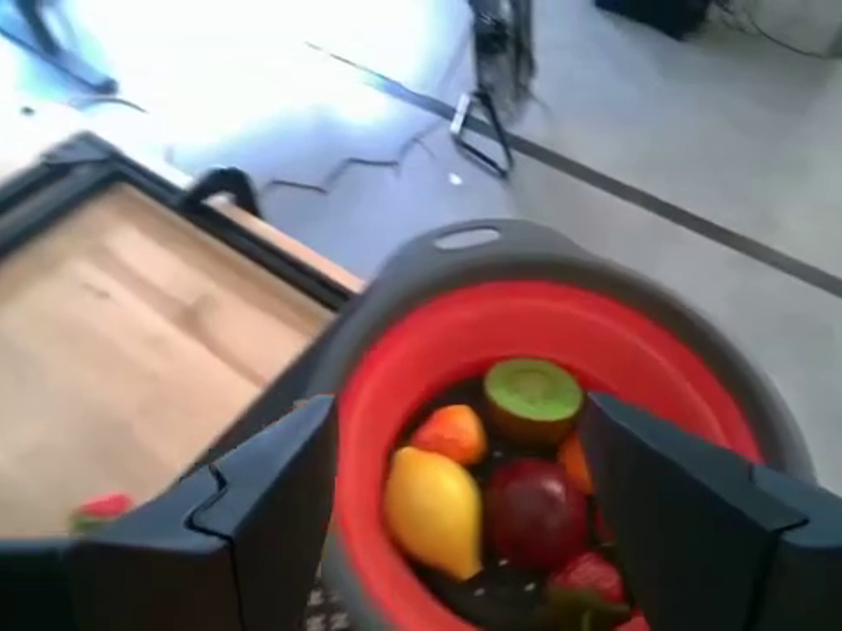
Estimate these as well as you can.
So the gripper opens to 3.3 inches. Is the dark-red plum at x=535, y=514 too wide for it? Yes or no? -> No
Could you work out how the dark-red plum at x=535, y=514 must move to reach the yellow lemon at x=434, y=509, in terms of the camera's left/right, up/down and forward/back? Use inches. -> 1.7 inches to the left, then 0.0 inches up, then 0.2 inches forward
